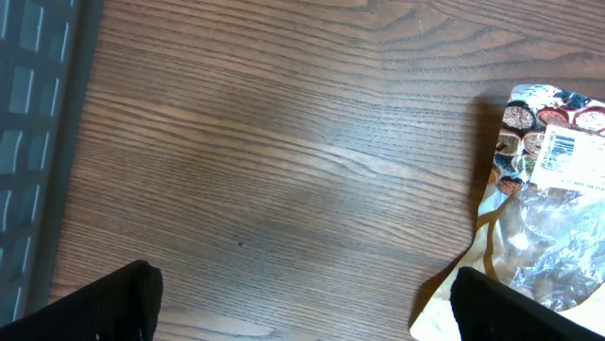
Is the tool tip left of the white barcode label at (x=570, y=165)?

yep

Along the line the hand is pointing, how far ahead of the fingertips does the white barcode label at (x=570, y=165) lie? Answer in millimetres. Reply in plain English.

Only counting the approach direction, the white barcode label at (x=570, y=165) is forward of the fingertip plane by 118 millimetres.

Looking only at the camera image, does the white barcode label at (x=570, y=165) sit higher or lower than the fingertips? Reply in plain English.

In the camera image, the white barcode label at (x=570, y=165) appears higher than the fingertips.

